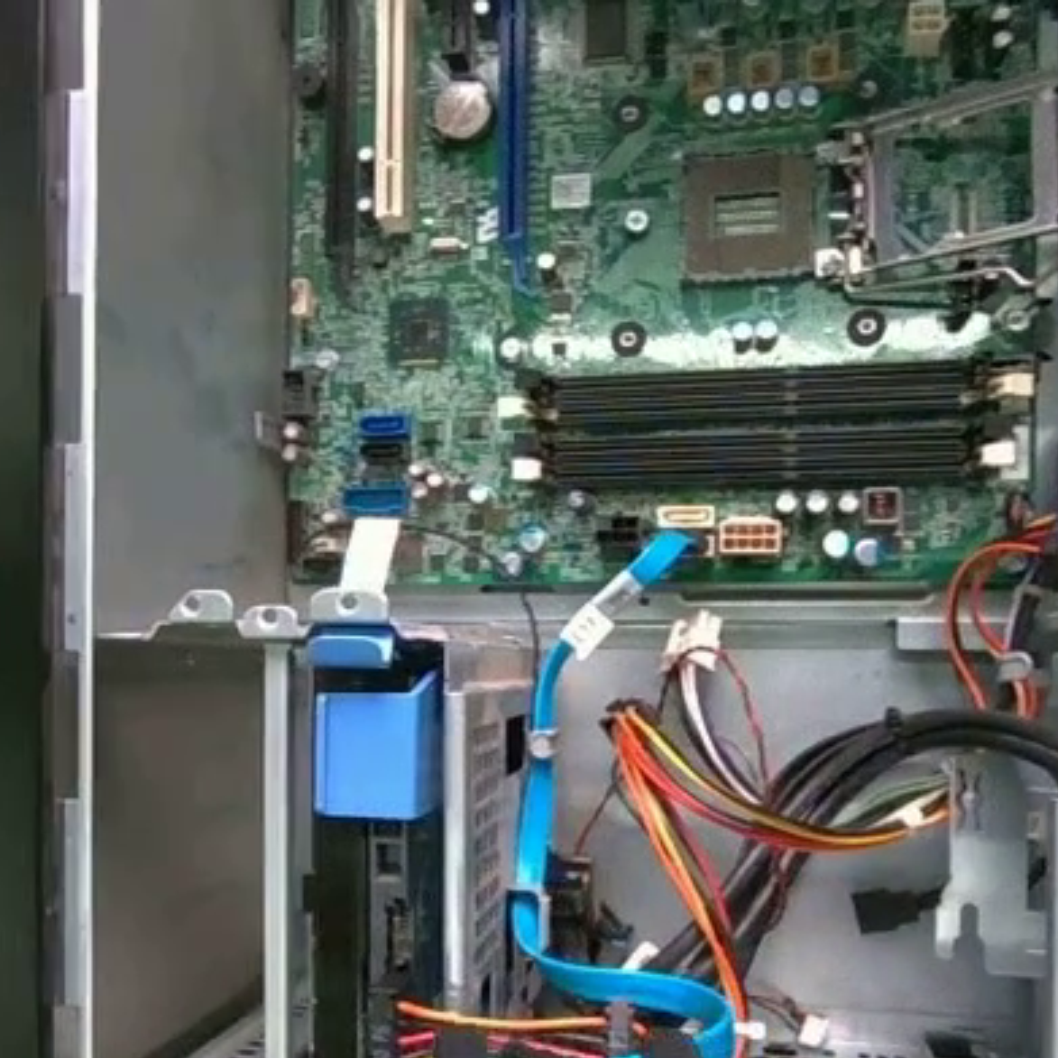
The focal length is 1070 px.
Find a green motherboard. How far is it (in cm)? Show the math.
Location: (715, 271)
Edges: (293, 293), (994, 293)
Size in the image = 994 − 293 = 701 px
True size ≈ 22.6 cm
Depth = focal length × true size / size in the image = 1070 × 22.6 / 701 = 34.5 cm
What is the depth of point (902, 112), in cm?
32.1
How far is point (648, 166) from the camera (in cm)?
34.7
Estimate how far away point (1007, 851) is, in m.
0.285
